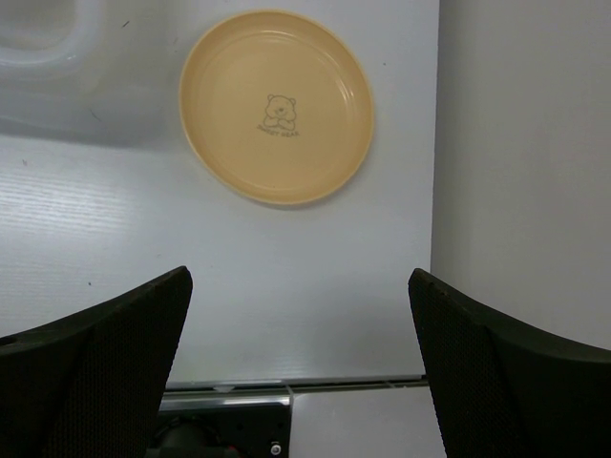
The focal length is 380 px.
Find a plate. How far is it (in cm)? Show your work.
Location: (277, 100)
Edges: (204, 35), (348, 178)
Size in the image = sqrt((348 - 204)^2 + (178 - 35)^2) = 203 px
Real size: about 20.0 cm
Distance from the camera = focal length * real size / size in the image = 380 * 20.0 / 203 = 37.4 cm
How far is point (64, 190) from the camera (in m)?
0.33
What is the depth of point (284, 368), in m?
0.39
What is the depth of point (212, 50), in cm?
37.0
